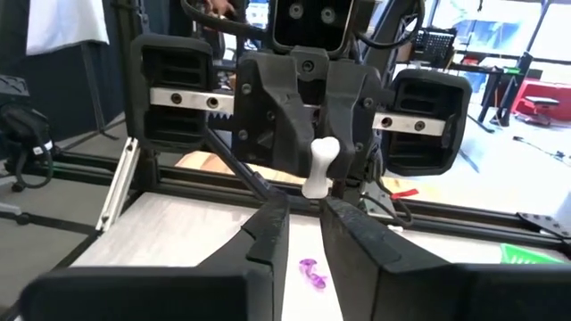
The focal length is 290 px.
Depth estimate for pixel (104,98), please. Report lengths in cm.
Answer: 260.9 centimeters
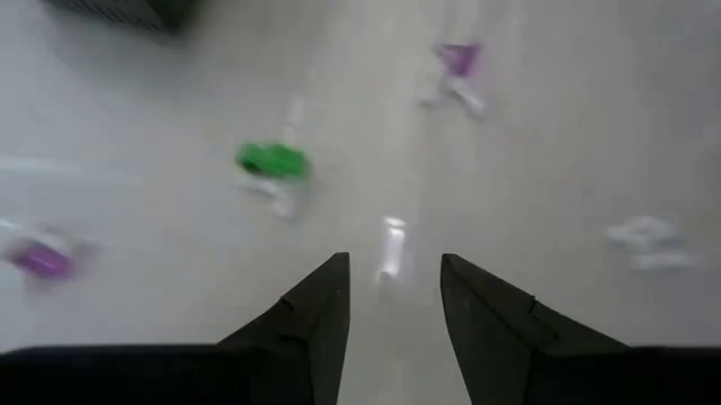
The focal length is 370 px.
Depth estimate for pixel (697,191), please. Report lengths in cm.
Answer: 19.5 centimeters
